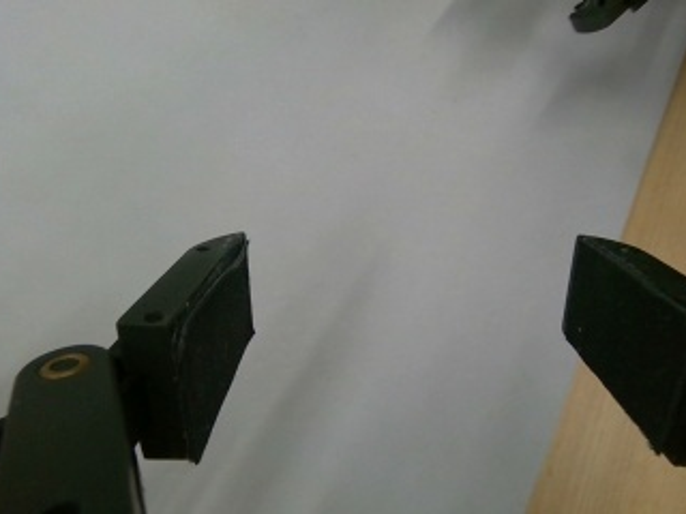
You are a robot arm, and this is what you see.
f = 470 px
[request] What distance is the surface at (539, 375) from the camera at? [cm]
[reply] 17.8
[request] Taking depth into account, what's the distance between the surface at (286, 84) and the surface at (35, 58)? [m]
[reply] 0.107
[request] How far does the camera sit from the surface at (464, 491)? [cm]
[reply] 16.1
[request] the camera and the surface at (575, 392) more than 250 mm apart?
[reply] nope
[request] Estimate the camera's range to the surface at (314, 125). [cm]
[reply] 20.8
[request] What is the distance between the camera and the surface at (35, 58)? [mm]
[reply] 205
